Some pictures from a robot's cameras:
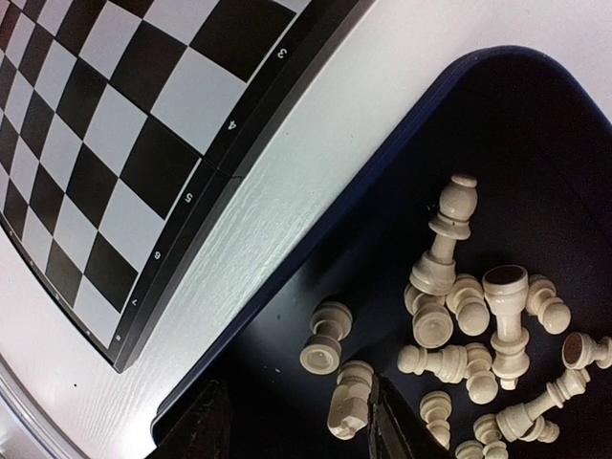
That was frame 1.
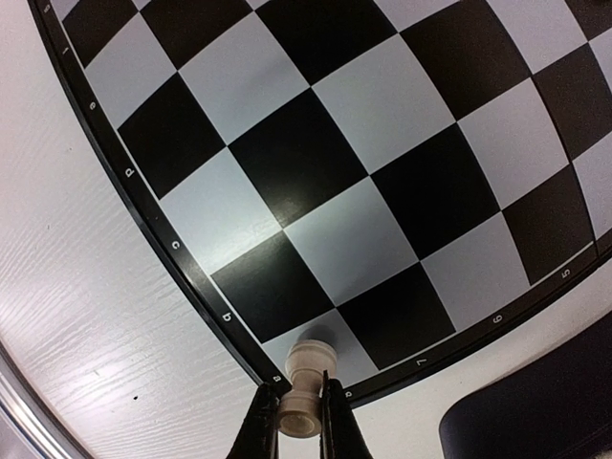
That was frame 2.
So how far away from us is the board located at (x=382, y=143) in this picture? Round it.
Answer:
The camera is 9 cm from the board located at (x=382, y=143).
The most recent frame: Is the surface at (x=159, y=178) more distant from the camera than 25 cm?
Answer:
No
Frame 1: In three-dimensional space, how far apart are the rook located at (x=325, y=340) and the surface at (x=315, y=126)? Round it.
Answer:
Looks like 8 cm.
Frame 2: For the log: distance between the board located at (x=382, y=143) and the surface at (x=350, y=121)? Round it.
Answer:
I'd say 1 cm.
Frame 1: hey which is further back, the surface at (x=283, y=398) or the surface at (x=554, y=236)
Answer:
The surface at (x=283, y=398) is deeper.
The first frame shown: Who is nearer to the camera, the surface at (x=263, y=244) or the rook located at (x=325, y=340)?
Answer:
Closer: the rook located at (x=325, y=340)
